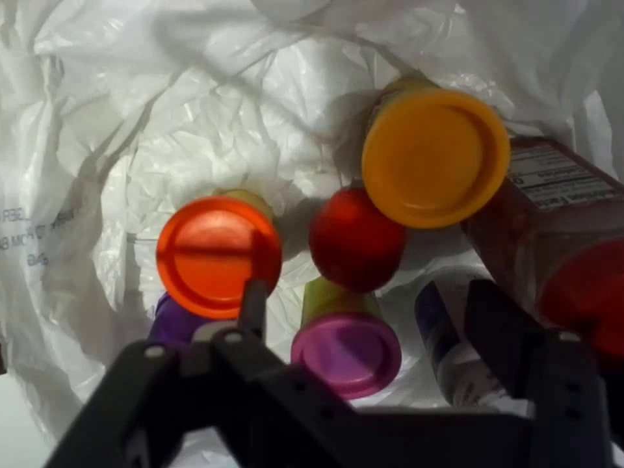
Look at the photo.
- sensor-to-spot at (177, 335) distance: 9 inches
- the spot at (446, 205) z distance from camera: 7 inches
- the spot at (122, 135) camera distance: 8 inches
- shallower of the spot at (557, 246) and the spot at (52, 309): the spot at (557, 246)
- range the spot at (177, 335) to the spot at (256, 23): 6 inches
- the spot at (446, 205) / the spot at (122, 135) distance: 5 inches
